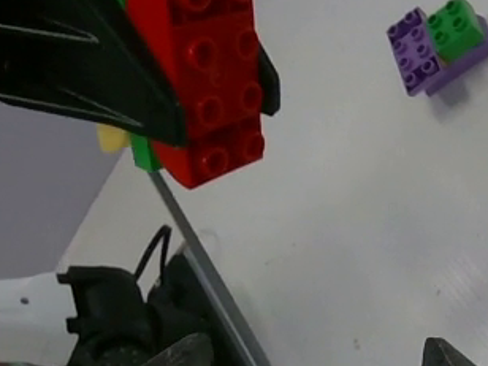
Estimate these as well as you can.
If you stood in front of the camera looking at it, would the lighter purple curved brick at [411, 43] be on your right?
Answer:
no
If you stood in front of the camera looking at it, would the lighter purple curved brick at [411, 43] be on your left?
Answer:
yes
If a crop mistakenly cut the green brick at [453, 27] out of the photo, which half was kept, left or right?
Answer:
left
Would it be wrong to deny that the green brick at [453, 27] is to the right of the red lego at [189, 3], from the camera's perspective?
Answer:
yes
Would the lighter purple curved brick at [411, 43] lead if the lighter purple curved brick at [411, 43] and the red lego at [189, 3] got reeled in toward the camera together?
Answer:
no
